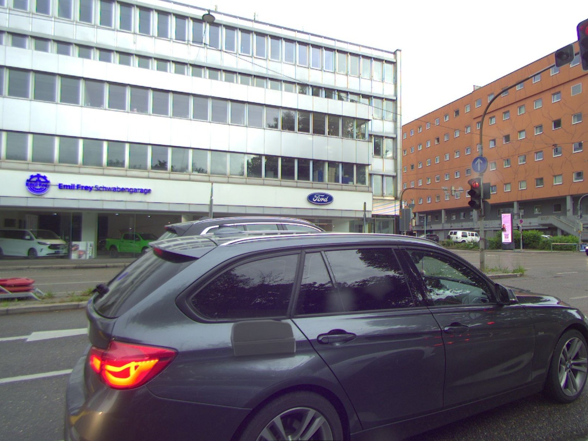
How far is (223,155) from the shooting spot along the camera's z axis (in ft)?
88.4

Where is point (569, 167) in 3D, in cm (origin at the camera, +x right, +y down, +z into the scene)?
(3906, -715, 4955)

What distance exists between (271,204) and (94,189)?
1101cm

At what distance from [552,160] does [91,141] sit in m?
58.5

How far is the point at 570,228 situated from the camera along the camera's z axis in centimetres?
4667

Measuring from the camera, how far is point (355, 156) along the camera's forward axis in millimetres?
28319

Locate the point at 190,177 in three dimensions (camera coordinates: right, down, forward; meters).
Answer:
(-6.81, -2.72, 24.24)

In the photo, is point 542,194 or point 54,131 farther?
point 542,194

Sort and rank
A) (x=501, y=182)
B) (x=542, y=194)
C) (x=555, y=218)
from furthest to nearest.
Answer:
(x=501, y=182)
(x=542, y=194)
(x=555, y=218)

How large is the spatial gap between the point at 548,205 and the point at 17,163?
65.3m

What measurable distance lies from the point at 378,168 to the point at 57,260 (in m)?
25.5

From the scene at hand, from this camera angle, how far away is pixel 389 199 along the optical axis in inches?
1311

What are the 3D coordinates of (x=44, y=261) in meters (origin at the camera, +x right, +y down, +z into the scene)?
(-12.20, 1.96, 18.35)

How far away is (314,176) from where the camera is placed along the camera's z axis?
27928 mm

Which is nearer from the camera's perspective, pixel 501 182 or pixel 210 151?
pixel 210 151

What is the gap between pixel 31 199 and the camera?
21.4 m

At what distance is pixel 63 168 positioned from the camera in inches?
860

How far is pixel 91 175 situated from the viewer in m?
22.3

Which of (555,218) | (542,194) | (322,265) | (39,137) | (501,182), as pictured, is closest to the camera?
(322,265)

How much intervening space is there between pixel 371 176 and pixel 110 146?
831 inches

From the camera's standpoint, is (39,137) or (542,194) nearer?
(39,137)

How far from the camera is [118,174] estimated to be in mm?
22768

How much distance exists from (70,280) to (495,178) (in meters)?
65.7
